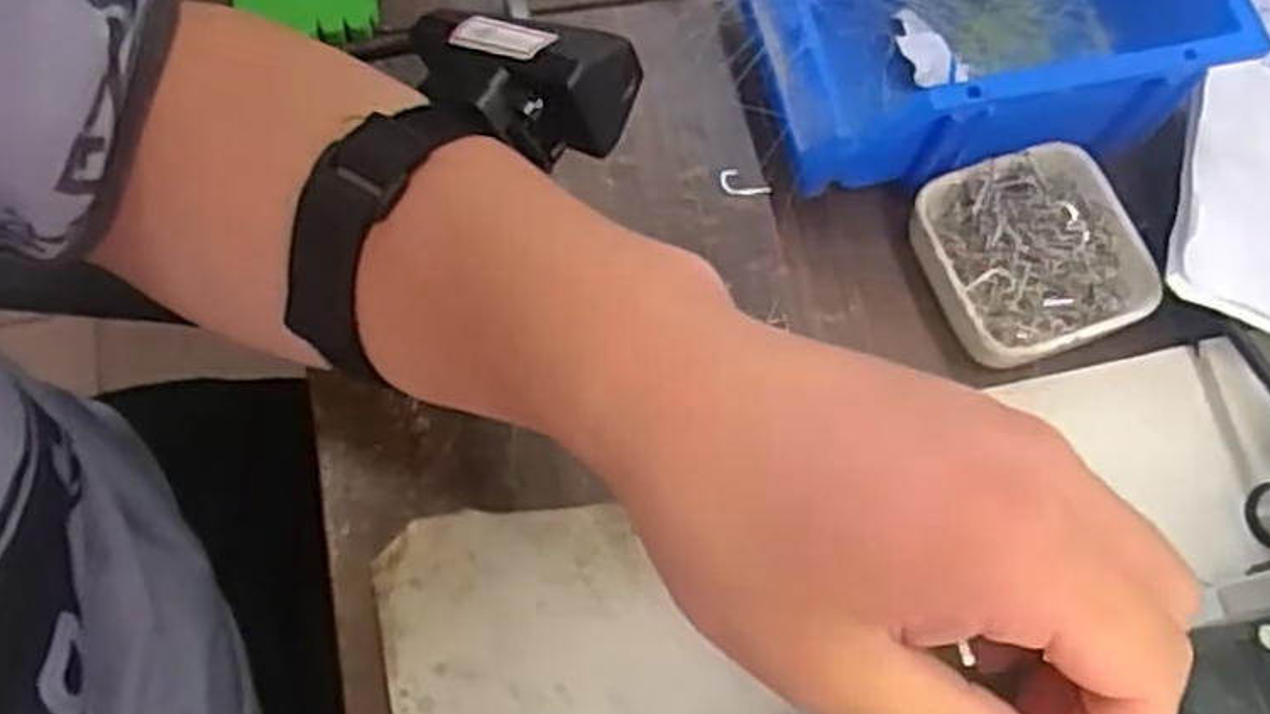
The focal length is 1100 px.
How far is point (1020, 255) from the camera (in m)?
0.436
